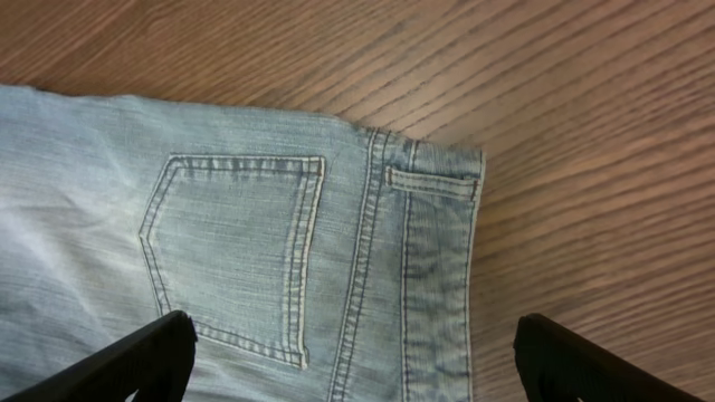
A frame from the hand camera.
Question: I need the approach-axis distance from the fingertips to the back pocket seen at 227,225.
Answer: about 147 millimeters

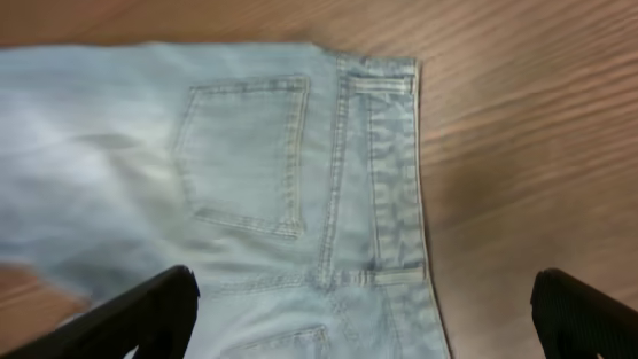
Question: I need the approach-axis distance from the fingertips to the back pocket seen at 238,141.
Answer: about 235 millimeters

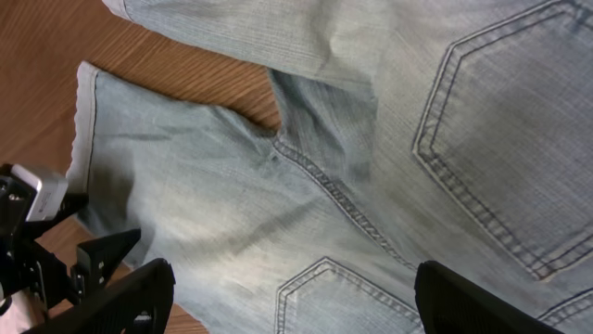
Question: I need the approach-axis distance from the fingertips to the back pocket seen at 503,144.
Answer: about 111 millimeters

